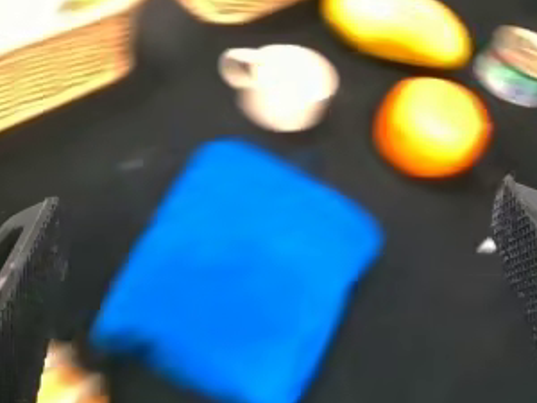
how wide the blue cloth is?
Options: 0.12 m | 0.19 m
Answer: 0.12 m
